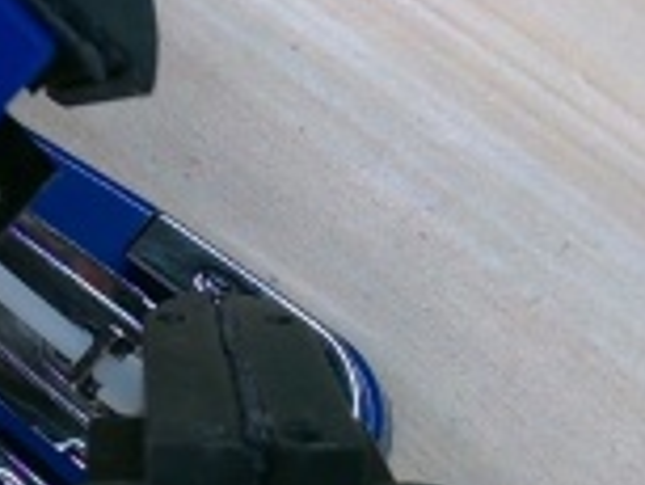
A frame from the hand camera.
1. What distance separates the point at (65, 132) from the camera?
0.169 metres
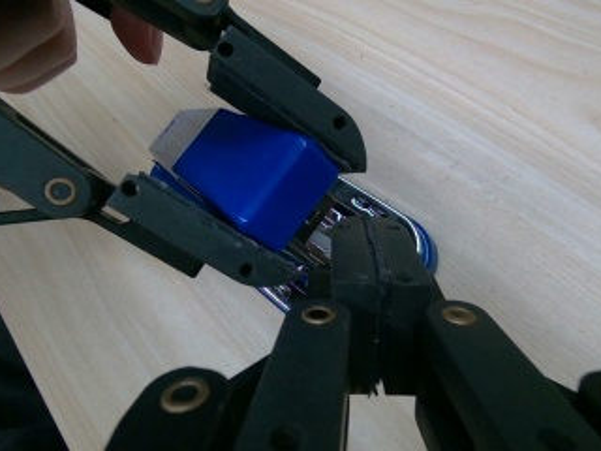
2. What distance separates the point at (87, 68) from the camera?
0.264 metres
